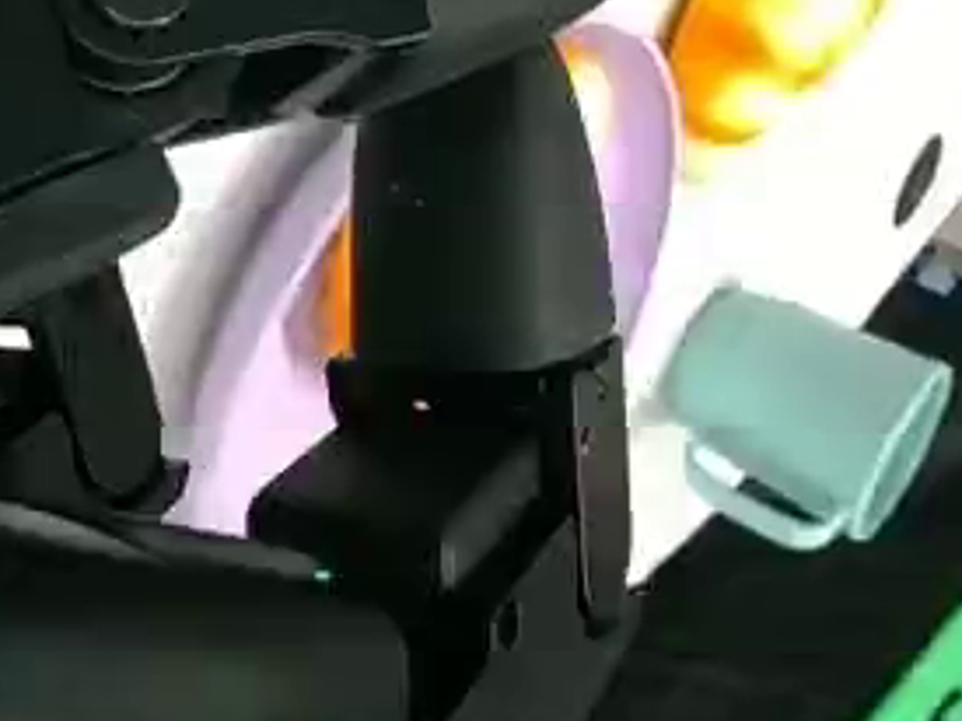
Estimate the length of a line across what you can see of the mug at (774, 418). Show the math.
Real size: about 11.3 cm
Edge pixels: (665, 375), (915, 475)
Size in pixels = sqrt((915 - 665)^2 + (475 - 375)^2) = 269 px
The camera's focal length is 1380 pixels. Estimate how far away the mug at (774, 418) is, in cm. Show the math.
Distance = focal length * real size / size in pixels = 1380 * 11.3 / 269 = 58.0 cm
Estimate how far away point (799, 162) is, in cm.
58.1
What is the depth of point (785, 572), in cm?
102.4
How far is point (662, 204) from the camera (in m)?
0.421
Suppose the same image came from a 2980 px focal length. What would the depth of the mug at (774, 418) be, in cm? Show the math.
Distance = focal length * real size / size in pixels = 2980 * 11.3 / 269 = 125.2 cm
